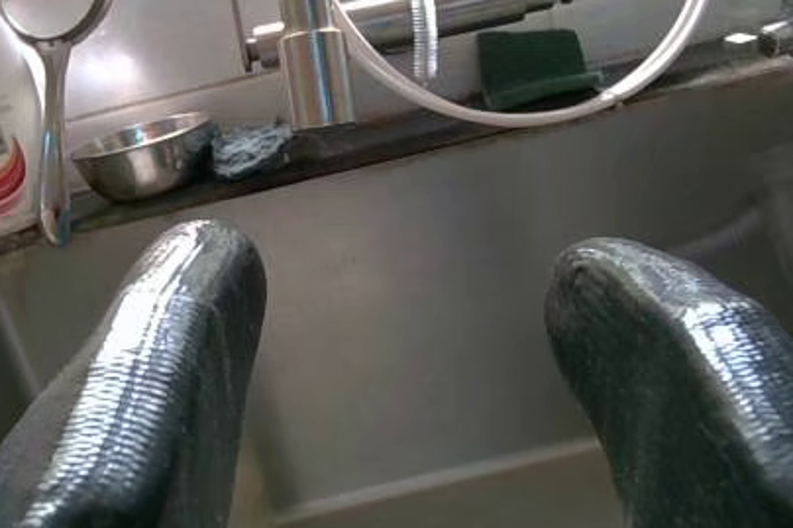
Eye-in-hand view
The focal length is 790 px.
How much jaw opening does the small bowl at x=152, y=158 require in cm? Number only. 7.6
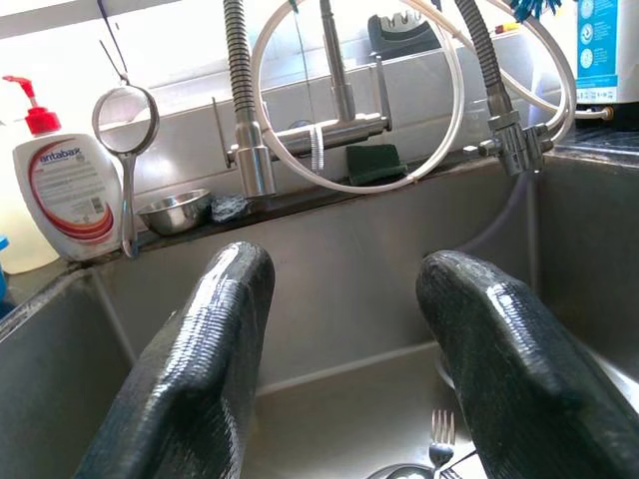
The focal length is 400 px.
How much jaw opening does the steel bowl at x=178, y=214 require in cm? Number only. 7.5
